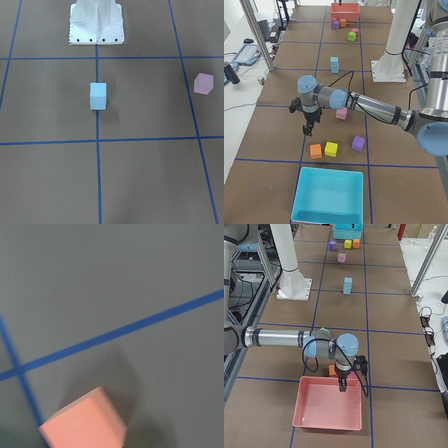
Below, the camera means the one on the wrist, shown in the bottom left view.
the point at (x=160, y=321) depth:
34.7 cm
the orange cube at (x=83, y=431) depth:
30.1 cm
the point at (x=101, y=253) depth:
35.2 cm
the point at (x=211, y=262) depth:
34.0 cm
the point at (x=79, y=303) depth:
35.5 cm
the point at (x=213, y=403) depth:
34.3 cm
